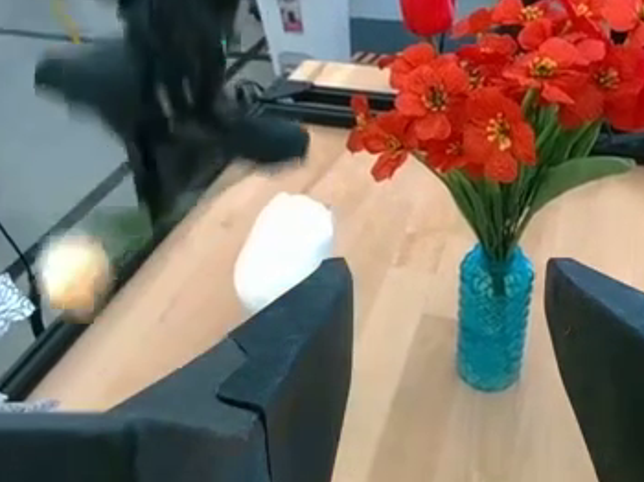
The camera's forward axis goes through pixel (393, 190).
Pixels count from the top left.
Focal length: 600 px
Operator: Measured from the camera, what are the coordinates of the blue vase along x forward, y left, z up? Please use cm.
Robot: (42.9, -7.4, -6.7)
Operator: What is the camera-relative position of the broad green leaf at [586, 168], in cm, with the axes x forward, y left, z up?
Robot: (32.3, -10.4, 1.1)
